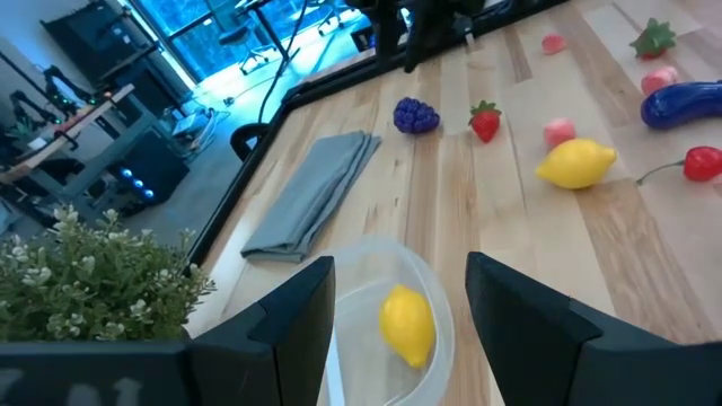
Prompt: Is the fingertip distance to the yellow fruit at pixel (407,325) shorter than 290 millimetres?
Response: yes

Prompt: How far ahead of the fingertips is the container at pixel (440,327), measured along the gripper's pointing direction?
Response: about 112 millimetres

Prompt: Estimate how far the container at pixel (440,327) sits to the left or right of the gripper tips.
Response: right by 42 millimetres

